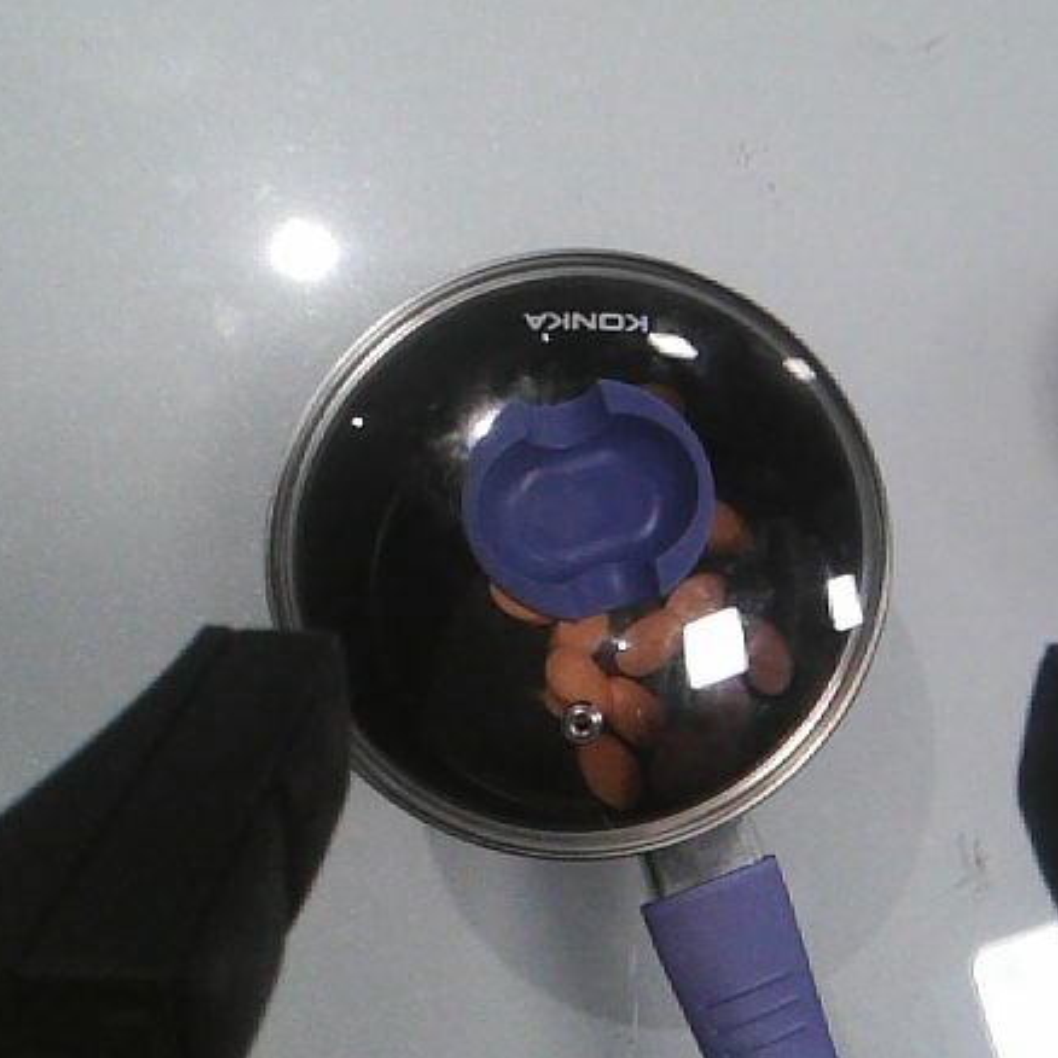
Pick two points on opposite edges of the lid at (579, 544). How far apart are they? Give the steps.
Real span ~ 17.0 cm
Edges: (439, 289), (729, 816)
Span in the image = sqrt((729 - 439)**2 + (816 - 289)**2) = 602 px
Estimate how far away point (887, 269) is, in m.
0.452
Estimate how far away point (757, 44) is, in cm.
47.7
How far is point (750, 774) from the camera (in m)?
0.318
